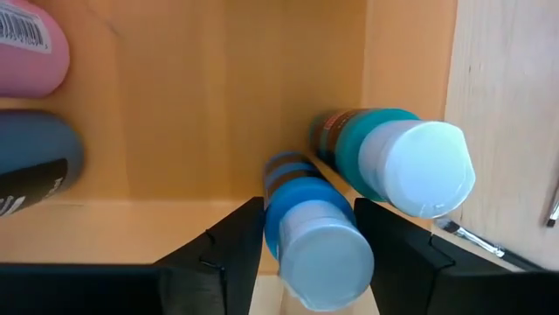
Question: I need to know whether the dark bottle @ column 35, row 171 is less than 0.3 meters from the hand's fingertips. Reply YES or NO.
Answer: YES

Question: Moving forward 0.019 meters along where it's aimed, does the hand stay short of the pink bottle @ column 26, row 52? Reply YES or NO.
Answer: YES

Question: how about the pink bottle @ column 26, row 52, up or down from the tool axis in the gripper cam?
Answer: up

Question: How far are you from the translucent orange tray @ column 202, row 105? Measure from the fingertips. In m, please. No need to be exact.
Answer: around 0.09 meters

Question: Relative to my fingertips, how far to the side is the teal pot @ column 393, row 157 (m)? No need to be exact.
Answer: right: 0.02 meters

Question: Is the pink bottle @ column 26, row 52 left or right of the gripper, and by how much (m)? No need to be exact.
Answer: left: 0.12 meters

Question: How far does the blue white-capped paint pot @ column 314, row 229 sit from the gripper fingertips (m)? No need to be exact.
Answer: around 0.04 meters

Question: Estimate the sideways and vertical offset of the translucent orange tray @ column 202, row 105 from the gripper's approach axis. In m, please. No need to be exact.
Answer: left: 0.06 meters and up: 0.03 meters

